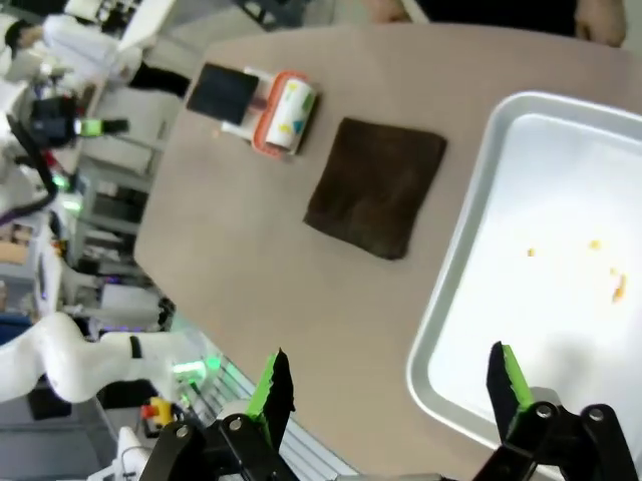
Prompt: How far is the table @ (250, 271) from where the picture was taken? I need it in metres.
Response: About 0.567m from the camera.

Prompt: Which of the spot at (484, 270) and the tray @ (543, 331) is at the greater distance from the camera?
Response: I'd go with the spot at (484, 270).

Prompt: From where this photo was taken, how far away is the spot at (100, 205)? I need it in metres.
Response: It's roughly 2.026m from the lens.

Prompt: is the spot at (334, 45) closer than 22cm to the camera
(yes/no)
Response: No.

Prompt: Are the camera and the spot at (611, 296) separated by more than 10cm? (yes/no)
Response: Yes.

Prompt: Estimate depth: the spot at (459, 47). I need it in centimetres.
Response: It's roughly 39.2cm from the lens.

